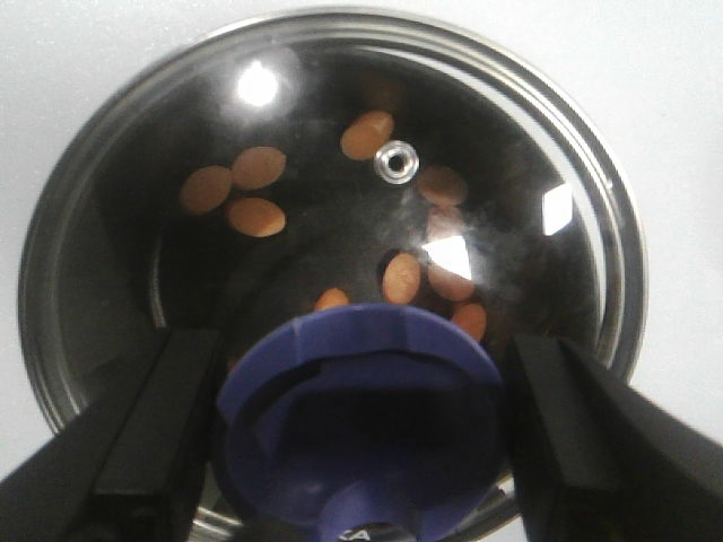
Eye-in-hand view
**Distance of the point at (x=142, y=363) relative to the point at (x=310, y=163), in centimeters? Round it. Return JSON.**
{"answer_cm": 16}

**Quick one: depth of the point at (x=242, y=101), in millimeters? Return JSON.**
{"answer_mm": 217}

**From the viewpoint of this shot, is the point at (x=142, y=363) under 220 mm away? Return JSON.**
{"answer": true}

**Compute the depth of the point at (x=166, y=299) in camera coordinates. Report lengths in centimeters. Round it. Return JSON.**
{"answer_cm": 24}

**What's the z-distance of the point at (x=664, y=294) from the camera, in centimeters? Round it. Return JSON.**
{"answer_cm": 28}

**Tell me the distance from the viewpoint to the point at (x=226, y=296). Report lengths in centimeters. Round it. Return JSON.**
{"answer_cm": 25}

